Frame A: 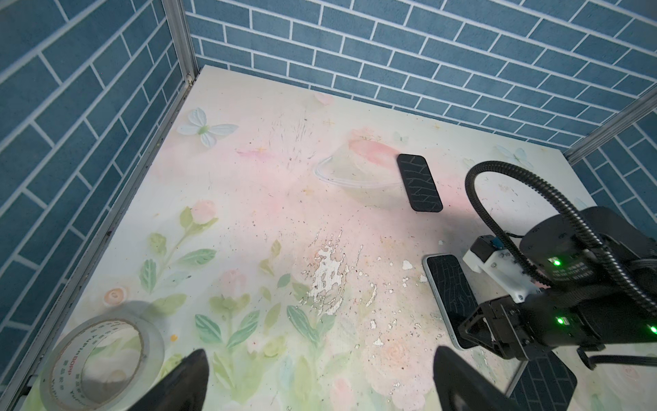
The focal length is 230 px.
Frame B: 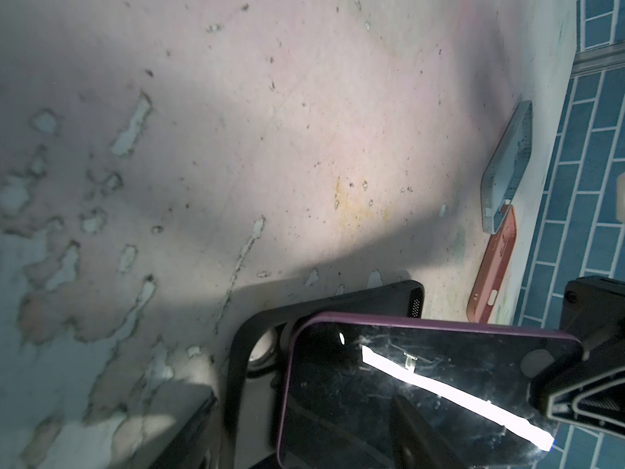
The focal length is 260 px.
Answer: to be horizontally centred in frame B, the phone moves left.
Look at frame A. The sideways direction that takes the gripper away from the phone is left.
